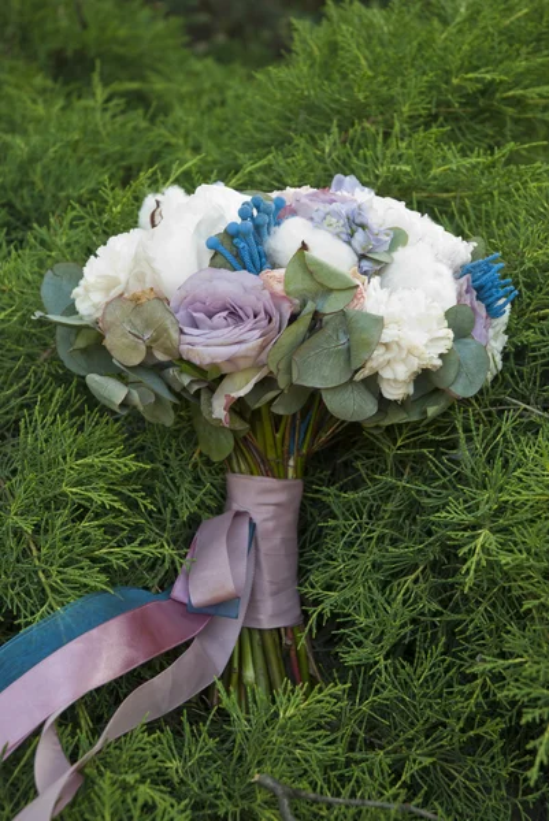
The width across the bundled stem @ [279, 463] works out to 4.4 cm.
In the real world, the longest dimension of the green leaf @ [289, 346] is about 4.7 cm.
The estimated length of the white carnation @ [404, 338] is 6.0 cm.
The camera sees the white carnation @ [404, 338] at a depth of 73.8 cm.
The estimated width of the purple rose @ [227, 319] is 6.2 cm.
